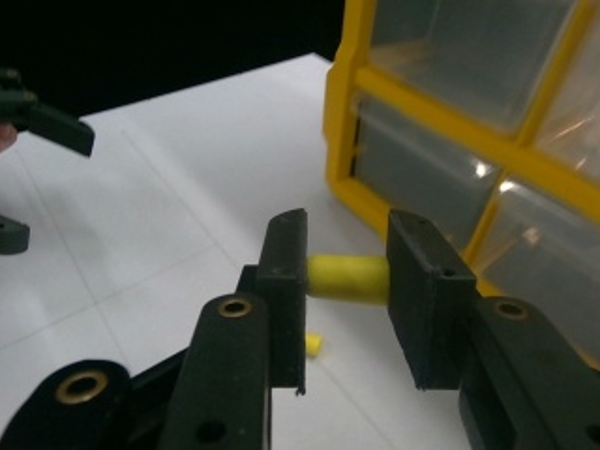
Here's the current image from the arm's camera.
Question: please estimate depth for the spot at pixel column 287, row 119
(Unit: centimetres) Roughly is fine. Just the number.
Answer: 45

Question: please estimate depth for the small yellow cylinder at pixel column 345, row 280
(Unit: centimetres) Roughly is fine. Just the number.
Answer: 9

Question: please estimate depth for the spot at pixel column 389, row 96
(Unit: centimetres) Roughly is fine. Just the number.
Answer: 26

